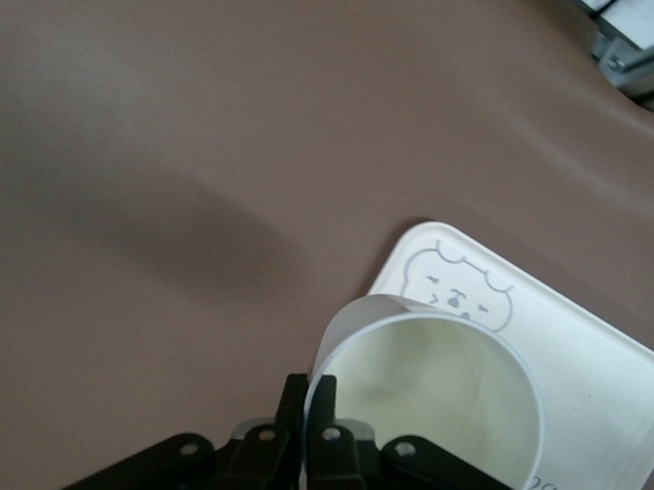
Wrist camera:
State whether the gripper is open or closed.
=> The gripper is closed on the wall of a cup.
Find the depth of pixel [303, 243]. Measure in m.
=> Roughly 0.358 m
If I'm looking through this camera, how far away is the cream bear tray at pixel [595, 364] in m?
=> Roughly 0.385 m
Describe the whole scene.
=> A black gripper holds the rim of a white cup over a pale tray with a cartoon animal face drawn on it. The tray rests on a smooth brown surface with soft shadows and folds. Part of a metal and black device shows in the top right corner.
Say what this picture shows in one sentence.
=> A black gripper is grasping a white cup above a white tray decorated with a line-drawn animal face, on a brown surface.
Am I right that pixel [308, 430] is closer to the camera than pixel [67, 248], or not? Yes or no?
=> Yes
